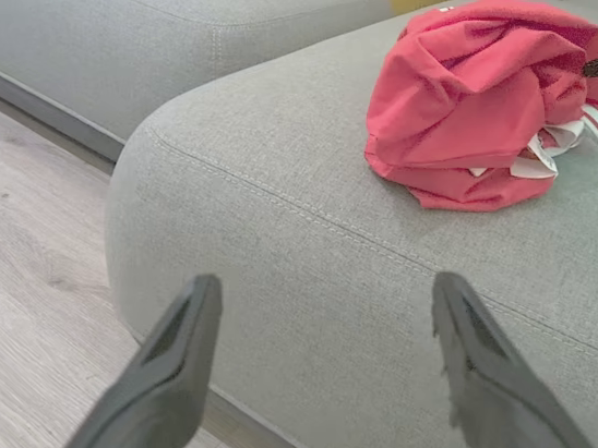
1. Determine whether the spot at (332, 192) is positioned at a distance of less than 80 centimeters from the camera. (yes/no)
Yes.
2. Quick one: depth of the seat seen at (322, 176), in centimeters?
41.4 centimeters.
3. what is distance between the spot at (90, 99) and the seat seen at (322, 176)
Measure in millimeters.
619 millimeters.
